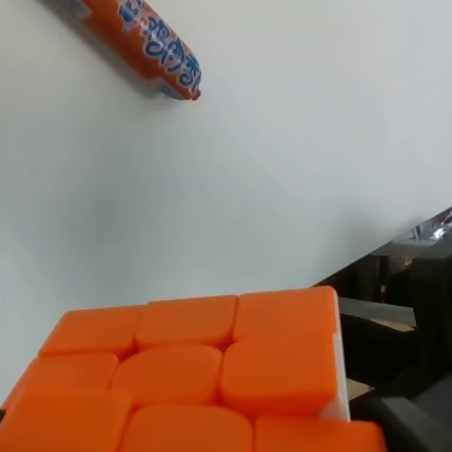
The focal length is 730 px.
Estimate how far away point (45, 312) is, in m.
0.396
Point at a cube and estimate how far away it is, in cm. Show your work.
Location: (185, 381)
Endpoints: (113, 378), (219, 372)
Span in the image = sqrt((219 - 113)**2 + (378 - 372)**2) = 106 px
Actual span ~ 1.7 cm
Distance = focal length * actual span / span in the image = 730 * 1.7 / 106 = 11.7 cm
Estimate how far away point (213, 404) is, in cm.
10.8
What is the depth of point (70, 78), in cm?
39.0
